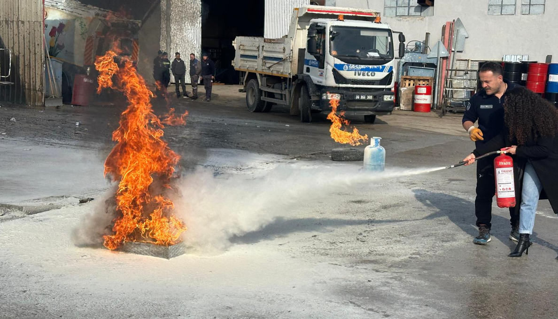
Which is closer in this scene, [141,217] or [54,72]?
[141,217]

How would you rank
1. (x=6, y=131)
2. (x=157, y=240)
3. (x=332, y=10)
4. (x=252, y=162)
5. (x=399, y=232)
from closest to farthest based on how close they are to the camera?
(x=157, y=240)
(x=399, y=232)
(x=252, y=162)
(x=6, y=131)
(x=332, y=10)

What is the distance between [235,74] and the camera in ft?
113

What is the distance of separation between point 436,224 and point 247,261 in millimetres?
2667

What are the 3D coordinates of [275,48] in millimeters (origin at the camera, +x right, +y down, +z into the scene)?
(-127, -3540, 18969)

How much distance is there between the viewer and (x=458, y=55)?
931 inches

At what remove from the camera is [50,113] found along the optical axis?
55.8 feet

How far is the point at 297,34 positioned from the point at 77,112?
6907 mm

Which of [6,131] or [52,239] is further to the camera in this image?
[6,131]

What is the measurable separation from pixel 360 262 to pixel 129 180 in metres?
2.29

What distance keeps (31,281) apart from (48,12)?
17613 mm

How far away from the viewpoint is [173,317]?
13.5 ft

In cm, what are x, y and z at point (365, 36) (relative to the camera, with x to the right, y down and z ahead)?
(248, -353, 1709)

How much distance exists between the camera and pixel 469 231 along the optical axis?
267 inches

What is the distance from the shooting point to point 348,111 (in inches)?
679

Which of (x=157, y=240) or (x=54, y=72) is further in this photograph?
(x=54, y=72)

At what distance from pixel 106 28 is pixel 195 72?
11347mm

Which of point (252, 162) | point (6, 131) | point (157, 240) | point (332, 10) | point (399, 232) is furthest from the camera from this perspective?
point (332, 10)

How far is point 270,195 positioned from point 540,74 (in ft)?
51.8

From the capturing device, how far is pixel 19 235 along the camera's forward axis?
589cm

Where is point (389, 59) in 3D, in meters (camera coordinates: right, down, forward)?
(3.20, -2.90, 17.23)

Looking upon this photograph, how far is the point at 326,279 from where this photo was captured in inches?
198

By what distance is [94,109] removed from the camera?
9.75 metres
